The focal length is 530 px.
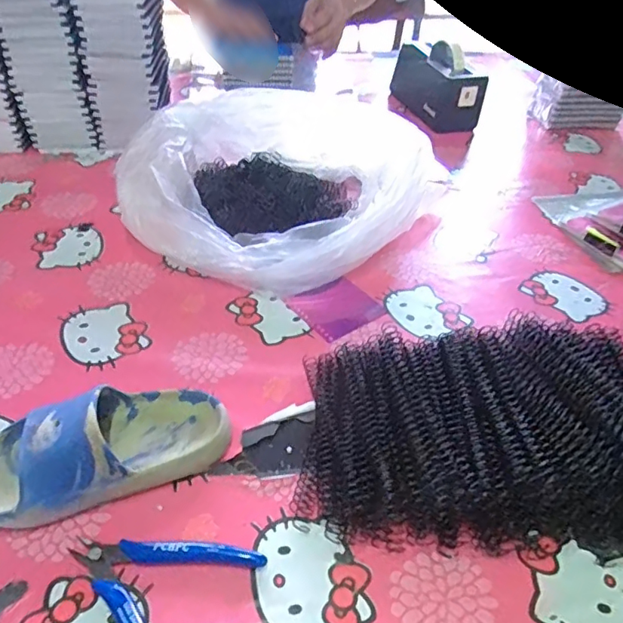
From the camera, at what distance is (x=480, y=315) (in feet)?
1.81

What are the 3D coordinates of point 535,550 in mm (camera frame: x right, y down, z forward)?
(153, 164, 364)

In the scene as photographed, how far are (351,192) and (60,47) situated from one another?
42.0 cm

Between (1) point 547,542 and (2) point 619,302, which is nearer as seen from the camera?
(1) point 547,542

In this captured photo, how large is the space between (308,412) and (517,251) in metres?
0.36

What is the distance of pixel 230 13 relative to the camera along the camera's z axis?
126.5 cm

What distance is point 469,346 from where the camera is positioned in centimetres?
43.7

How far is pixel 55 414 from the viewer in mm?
374

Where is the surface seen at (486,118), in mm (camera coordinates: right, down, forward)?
(347, -381, 1054)

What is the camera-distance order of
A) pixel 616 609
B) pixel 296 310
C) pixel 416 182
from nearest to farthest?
pixel 616 609
pixel 296 310
pixel 416 182

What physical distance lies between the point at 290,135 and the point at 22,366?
1.394 ft

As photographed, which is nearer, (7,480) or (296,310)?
(7,480)

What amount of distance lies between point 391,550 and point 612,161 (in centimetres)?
76.7

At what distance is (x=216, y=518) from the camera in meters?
0.38

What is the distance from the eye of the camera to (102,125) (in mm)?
760

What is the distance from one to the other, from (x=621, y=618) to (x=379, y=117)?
1.857 ft

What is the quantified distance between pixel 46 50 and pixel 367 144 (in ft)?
1.42

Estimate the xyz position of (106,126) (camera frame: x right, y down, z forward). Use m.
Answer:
(-0.293, -0.265, 0.762)

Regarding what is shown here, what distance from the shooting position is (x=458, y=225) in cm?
68.6

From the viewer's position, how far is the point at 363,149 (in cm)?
67.7

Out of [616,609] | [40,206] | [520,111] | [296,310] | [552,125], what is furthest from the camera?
[520,111]

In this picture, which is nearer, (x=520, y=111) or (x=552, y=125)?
(x=552, y=125)

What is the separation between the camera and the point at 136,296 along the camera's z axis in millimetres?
549
